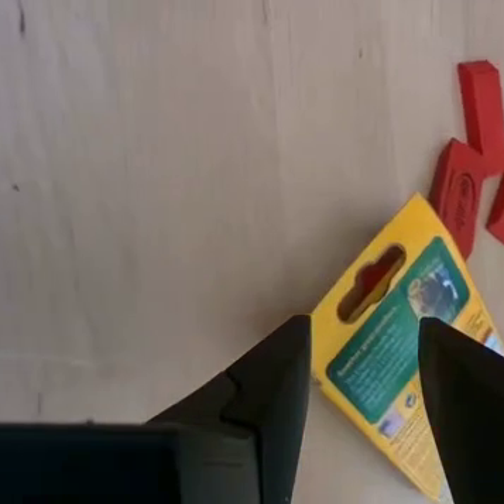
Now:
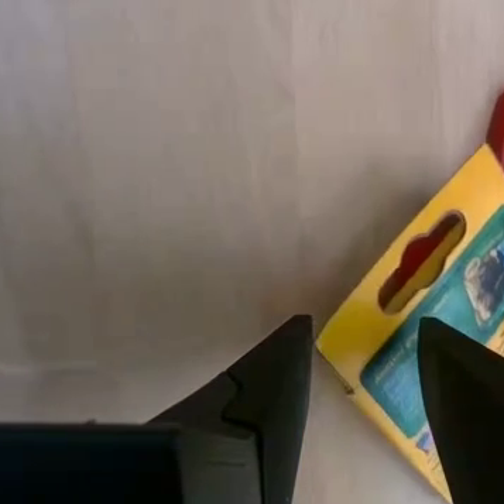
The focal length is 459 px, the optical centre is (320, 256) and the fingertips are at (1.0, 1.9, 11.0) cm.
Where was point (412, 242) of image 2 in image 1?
[363, 268]
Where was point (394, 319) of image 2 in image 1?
[351, 327]
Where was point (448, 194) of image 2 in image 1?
[390, 231]
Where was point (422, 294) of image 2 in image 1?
[373, 307]
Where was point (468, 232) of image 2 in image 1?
[407, 259]
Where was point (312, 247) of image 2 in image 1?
[295, 266]
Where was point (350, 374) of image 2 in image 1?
[318, 370]
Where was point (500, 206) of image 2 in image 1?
[433, 239]
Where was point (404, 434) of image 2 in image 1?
[367, 420]
